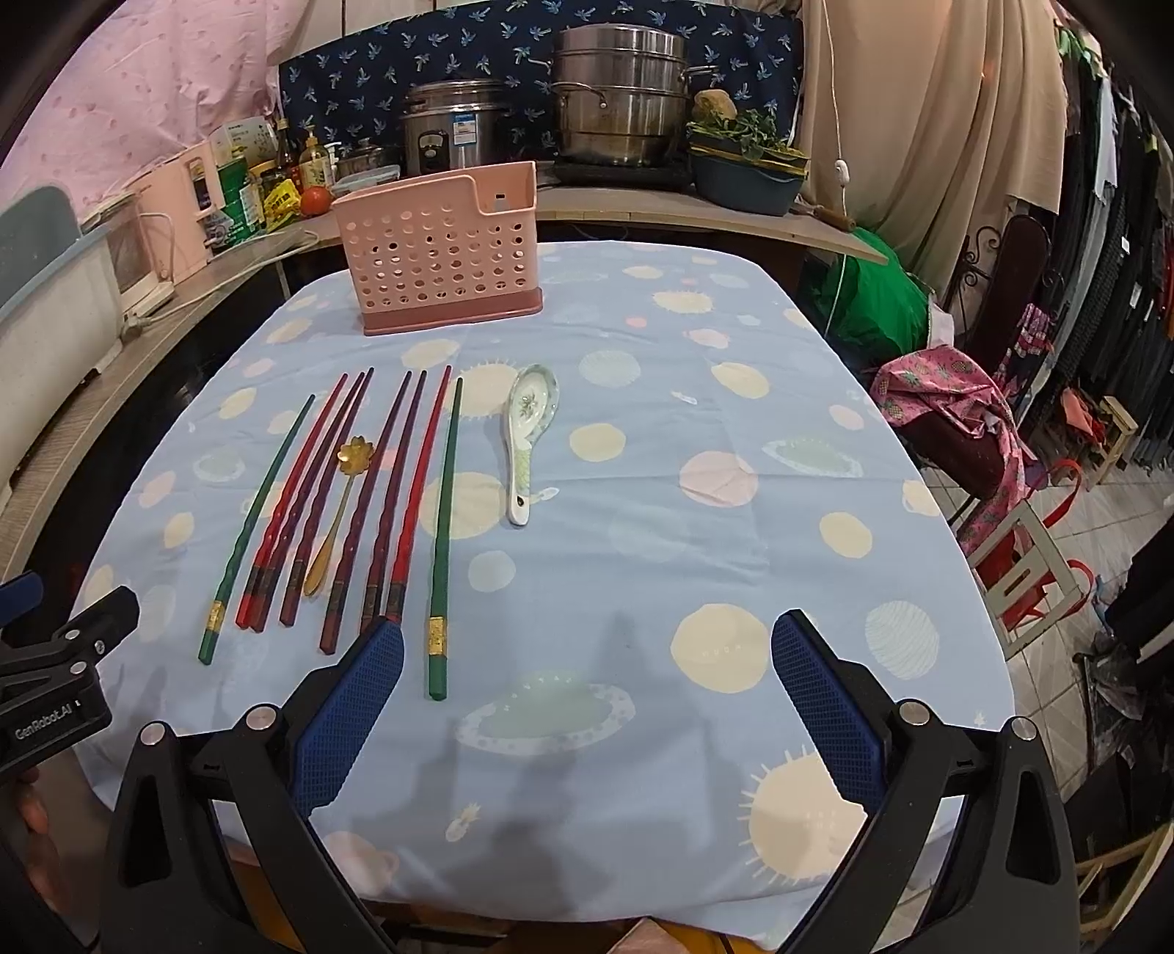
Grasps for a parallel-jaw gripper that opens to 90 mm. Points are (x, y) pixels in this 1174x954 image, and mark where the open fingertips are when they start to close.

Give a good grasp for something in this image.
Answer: [[491, 405], [559, 411]]

